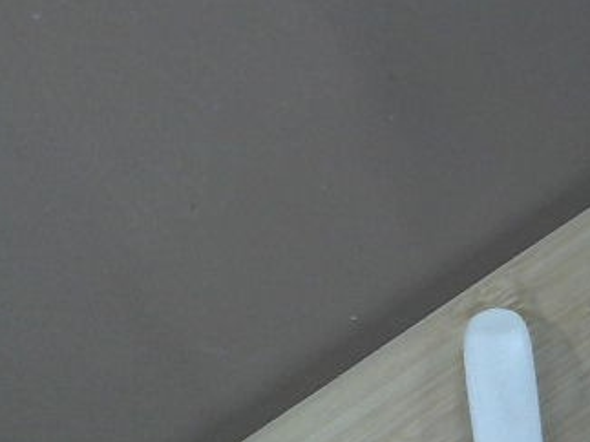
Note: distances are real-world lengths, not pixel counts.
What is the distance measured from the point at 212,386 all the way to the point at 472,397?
74 mm

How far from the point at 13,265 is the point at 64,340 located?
2.6 cm

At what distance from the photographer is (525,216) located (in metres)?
0.231

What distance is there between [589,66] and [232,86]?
0.101 m

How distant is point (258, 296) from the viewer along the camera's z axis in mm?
241

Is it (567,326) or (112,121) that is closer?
(567,326)

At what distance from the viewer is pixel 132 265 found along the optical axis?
0.247 m

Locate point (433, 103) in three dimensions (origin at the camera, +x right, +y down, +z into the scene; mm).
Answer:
(39, -33, 236)

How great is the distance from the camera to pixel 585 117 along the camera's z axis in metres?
0.230

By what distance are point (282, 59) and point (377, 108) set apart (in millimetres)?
31

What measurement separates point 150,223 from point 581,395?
0.415 feet

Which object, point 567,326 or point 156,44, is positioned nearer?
point 567,326

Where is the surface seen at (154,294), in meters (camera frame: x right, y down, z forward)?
(-0.039, 0.021, 0.246)

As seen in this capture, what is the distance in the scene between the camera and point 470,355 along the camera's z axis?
0.690 feet

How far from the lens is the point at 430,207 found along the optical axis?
23.5cm

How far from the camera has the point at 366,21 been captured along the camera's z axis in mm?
240

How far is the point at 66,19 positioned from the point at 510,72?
5.05 inches

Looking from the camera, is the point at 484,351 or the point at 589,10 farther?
the point at 589,10

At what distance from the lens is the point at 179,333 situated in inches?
9.61

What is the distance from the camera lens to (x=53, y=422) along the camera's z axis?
0.815ft

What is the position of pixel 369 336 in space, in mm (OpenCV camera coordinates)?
(21, 32, 236)
